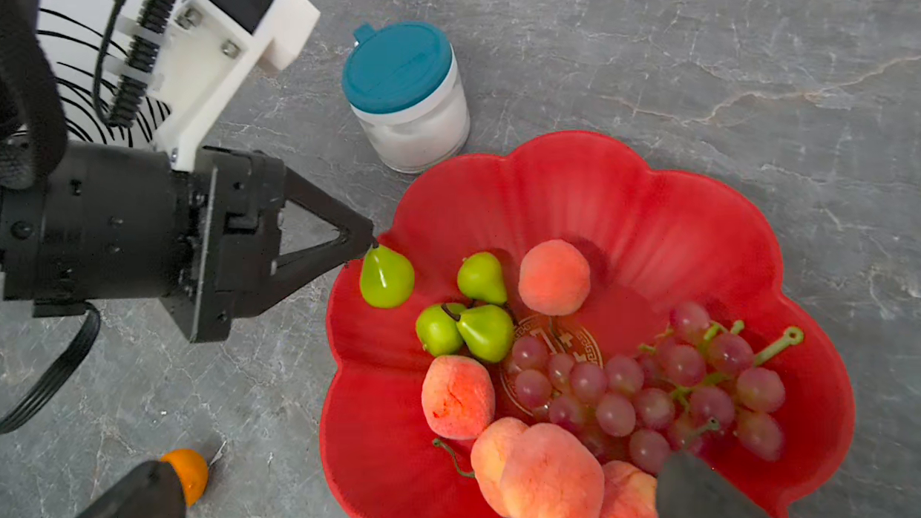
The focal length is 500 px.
How far apart are the fingertips and the white mug at (407, 95)? (Unit: m) Round it. 0.28 m
